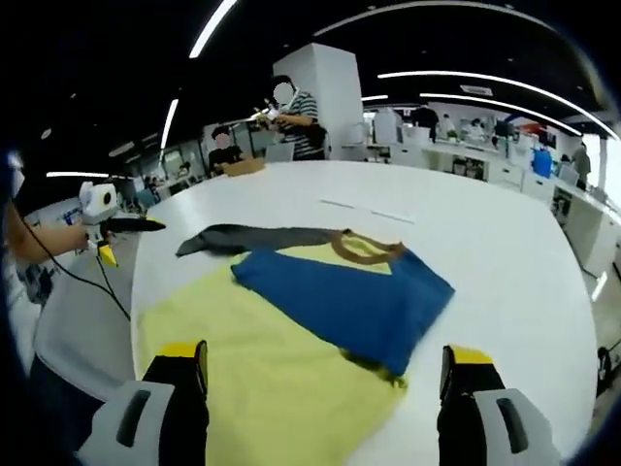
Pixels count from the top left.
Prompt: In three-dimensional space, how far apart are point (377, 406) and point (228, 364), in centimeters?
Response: about 16.1cm

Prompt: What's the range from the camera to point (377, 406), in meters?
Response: about 0.137m

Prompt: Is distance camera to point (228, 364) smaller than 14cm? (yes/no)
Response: no

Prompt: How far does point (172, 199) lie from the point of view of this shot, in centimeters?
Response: about 127.1cm

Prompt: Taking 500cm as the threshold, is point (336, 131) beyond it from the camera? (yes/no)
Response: no

